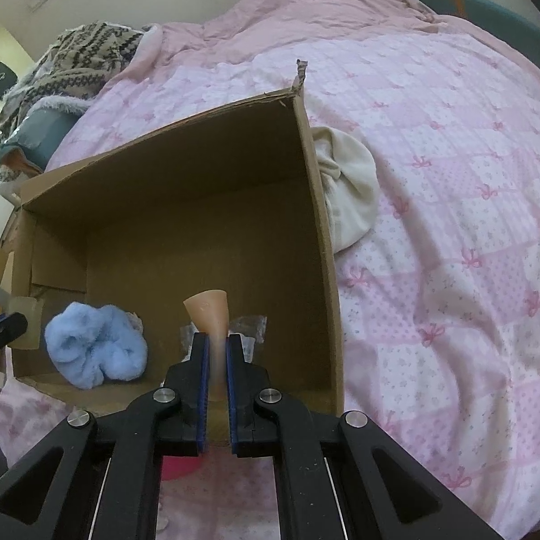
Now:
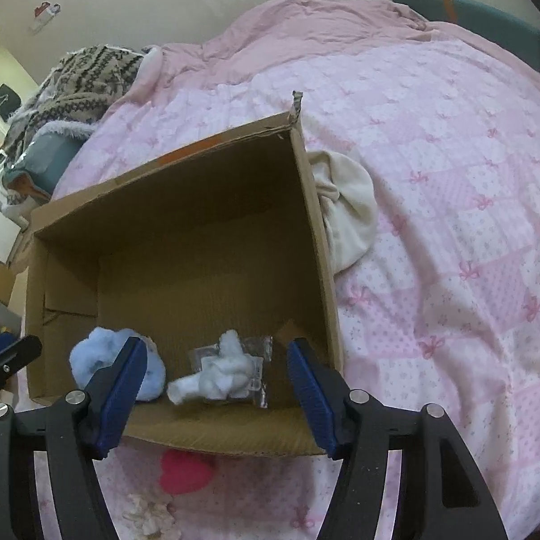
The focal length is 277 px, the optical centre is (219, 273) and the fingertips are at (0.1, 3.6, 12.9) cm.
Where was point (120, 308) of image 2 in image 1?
[109, 284]
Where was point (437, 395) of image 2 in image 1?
[437, 385]
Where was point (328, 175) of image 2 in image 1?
[329, 152]
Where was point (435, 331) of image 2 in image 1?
[435, 318]
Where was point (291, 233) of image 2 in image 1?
[289, 209]
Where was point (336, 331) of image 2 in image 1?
[337, 313]
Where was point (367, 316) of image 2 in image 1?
[365, 299]
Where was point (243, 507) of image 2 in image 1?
[233, 496]
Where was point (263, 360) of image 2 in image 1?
[255, 341]
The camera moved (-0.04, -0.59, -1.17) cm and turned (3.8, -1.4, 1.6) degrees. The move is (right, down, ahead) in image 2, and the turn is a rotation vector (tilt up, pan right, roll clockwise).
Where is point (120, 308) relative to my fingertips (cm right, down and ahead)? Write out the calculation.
Match in image 1: (109, 284)
Lens distortion: small
Without the rotation = (109, 284) rotated by (-3.8, 1.4, -1.6) degrees = (117, 305)
Disparity in x = 117 - 120 = -3 px, too small to triangulate
Estimated depth ≈ 31.1 cm
Right of the camera ≈ -11.7 cm
Down from the camera ≈ 4.1 cm
Offset = (right, down, depth) - fingertips = (-11.7, 4.1, 31.1) - (0.1, 3.6, 12.9) = (-11.8, 0.5, 18.2) cm
Would closing now pinch that exact spot? no
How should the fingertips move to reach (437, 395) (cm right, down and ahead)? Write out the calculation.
Match in image 1: (437, 385)
Lens distortion: too large to triangulate
Estimated depth ≈ 14.7 cm
Right of the camera ≈ 16.8 cm
Down from the camera ≈ 9.4 cm
Offset = (right, down, depth) - fingertips = (16.8, 9.4, 14.7) - (0.1, 3.6, 12.9) = (16.7, 5.8, 1.8) cm
Would closing now pinch that exact spot? no
